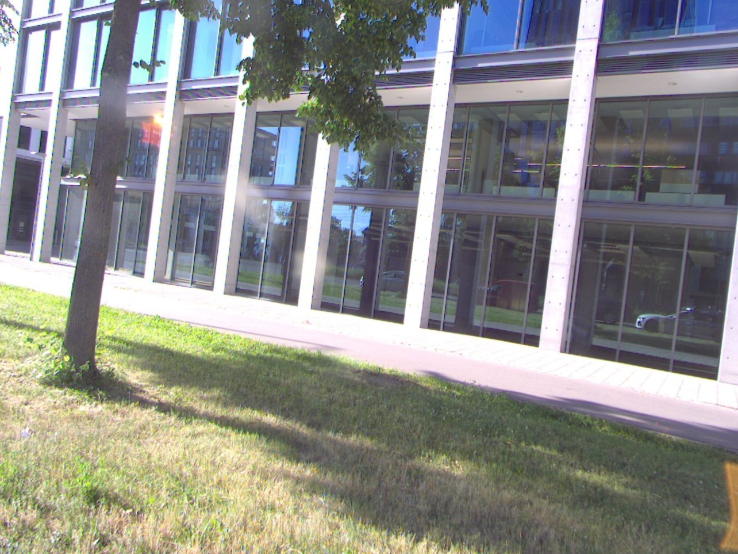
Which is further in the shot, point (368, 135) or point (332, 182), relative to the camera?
point (332, 182)

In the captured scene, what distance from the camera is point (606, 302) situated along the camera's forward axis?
48.6 feet

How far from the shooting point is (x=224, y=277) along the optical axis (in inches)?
765

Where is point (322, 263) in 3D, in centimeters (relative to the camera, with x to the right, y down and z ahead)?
(-144, -40, 1760)

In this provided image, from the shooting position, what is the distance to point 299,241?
883 inches

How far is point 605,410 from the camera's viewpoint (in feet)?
25.9

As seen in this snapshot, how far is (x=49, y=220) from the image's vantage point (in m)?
25.6

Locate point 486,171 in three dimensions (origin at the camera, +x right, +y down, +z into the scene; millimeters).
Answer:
(3816, -3274, 18315)

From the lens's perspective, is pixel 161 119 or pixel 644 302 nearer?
pixel 644 302

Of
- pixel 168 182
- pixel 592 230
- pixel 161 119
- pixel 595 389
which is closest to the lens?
pixel 595 389

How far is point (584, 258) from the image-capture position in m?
16.6

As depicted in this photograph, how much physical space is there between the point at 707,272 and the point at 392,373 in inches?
369

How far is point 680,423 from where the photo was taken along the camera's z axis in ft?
25.1

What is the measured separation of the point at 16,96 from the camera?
90.1 feet

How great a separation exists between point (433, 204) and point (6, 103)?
938 inches

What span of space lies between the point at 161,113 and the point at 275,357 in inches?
723

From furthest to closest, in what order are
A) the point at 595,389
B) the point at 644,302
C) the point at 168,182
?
the point at 168,182 > the point at 644,302 > the point at 595,389

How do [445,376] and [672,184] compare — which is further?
[672,184]

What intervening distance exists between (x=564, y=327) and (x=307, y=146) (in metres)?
12.9

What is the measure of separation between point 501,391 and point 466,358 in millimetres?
2896

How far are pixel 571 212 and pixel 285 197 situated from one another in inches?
418

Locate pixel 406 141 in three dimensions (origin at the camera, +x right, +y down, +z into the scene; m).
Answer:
(0.41, -1.41, 6.09)

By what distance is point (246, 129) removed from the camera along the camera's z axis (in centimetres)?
1937
